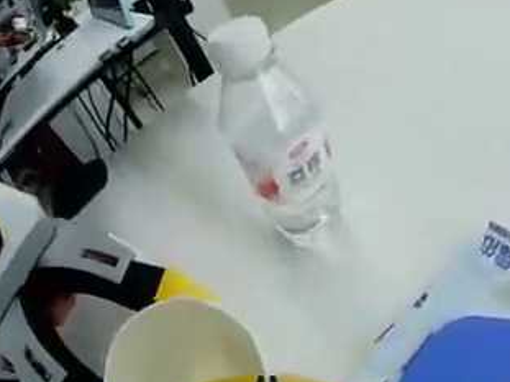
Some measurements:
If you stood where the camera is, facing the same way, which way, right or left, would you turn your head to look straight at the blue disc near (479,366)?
right

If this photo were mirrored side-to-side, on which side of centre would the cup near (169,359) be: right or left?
right

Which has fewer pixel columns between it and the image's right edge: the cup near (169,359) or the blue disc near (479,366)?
the blue disc

